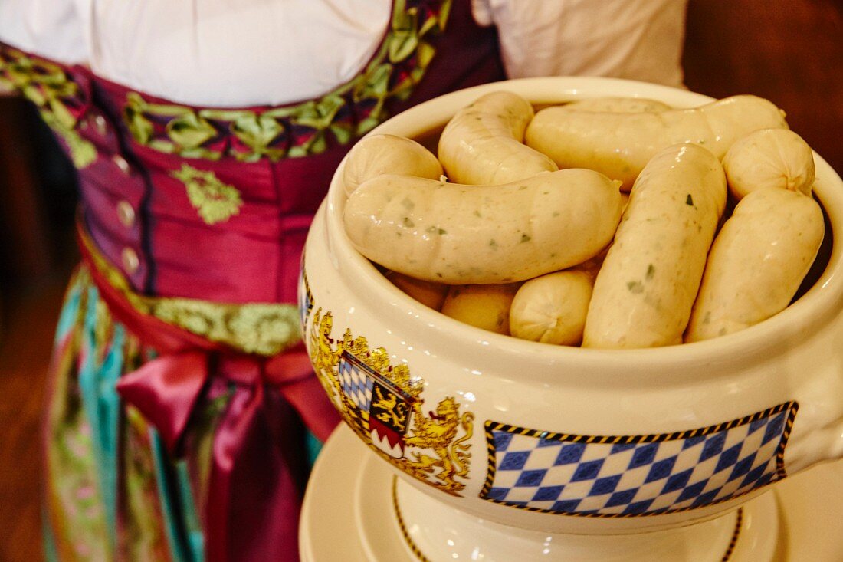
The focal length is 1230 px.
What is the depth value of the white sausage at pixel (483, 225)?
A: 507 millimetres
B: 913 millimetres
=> A
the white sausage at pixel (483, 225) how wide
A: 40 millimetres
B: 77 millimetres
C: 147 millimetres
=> A
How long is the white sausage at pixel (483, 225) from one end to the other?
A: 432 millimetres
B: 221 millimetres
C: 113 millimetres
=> C
